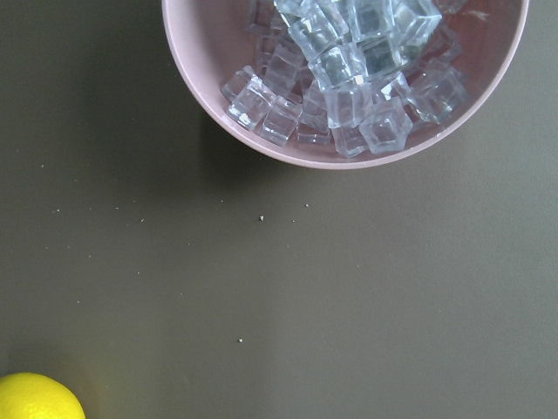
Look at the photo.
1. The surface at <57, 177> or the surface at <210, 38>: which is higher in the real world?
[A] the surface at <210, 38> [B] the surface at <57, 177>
[A] the surface at <210, 38>
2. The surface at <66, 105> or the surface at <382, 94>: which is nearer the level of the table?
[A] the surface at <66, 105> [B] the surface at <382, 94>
[A] the surface at <66, 105>
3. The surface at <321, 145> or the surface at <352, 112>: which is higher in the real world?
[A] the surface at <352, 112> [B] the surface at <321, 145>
[A] the surface at <352, 112>
